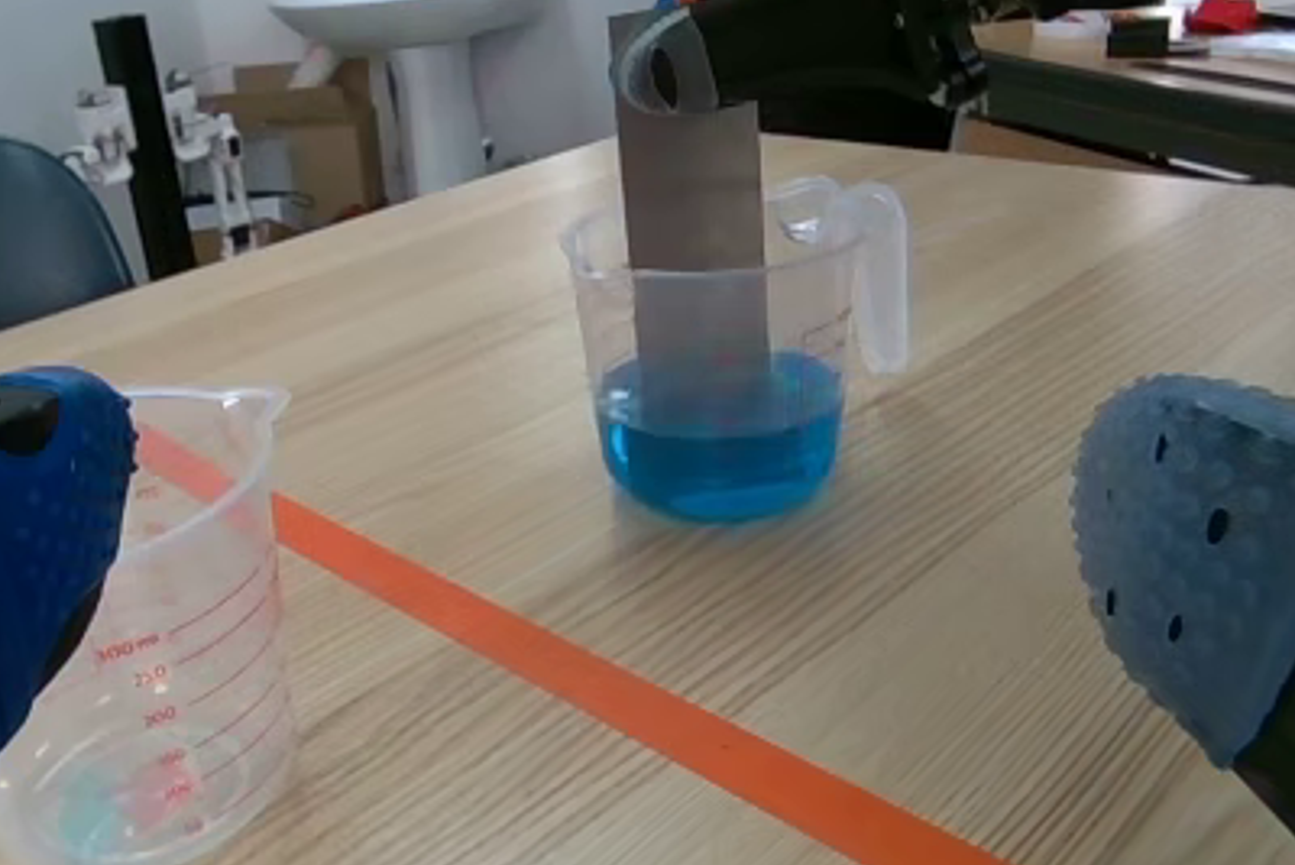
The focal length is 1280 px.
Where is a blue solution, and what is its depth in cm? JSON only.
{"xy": [700, 464], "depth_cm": 39.3}
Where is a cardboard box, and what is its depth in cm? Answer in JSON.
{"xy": [325, 124], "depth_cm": 274.8}
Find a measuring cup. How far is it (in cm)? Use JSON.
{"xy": [713, 367], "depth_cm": 37.6}
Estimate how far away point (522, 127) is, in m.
2.840
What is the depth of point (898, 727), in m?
0.305
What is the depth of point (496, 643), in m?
0.355
